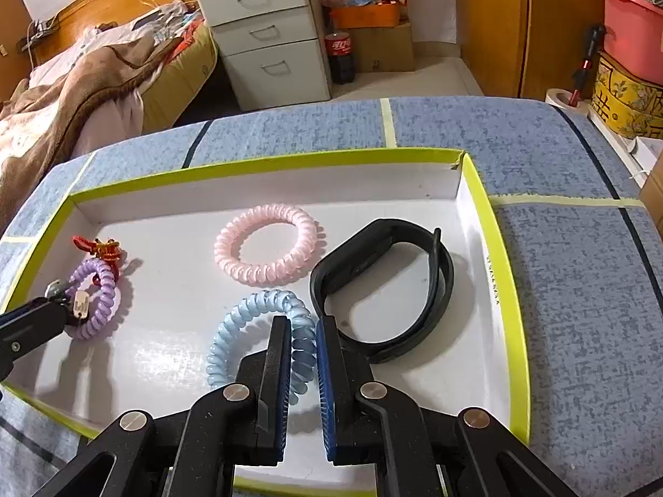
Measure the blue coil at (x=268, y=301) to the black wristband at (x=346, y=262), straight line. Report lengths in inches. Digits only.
1.5
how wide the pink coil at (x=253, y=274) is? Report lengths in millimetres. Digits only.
50
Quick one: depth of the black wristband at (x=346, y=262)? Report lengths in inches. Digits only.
5.6
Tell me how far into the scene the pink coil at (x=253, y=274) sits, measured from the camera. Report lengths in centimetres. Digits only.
16.1
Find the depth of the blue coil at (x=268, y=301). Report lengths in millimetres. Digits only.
137
